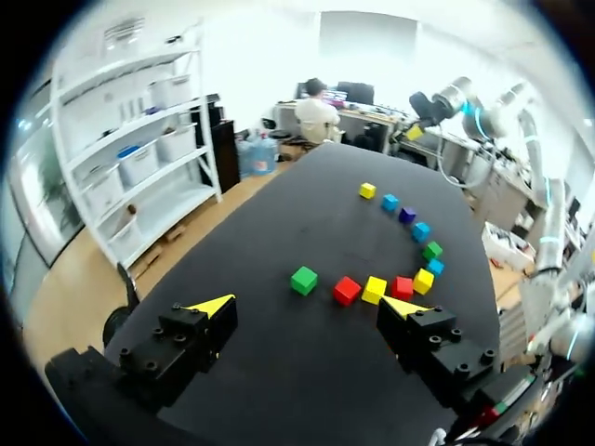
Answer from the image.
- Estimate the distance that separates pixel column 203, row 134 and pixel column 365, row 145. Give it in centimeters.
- About 184.9 cm, straight-line.
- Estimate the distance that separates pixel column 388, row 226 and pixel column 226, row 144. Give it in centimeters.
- About 174.5 cm, straight-line.
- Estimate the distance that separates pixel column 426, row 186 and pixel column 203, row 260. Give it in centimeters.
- About 75.1 cm, straight-line.
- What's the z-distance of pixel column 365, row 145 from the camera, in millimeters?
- 2220 mm from the camera.
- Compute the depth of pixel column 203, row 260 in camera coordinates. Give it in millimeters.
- Somewhere near 342 mm.
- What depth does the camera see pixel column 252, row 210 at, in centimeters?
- It's 46.7 cm away.
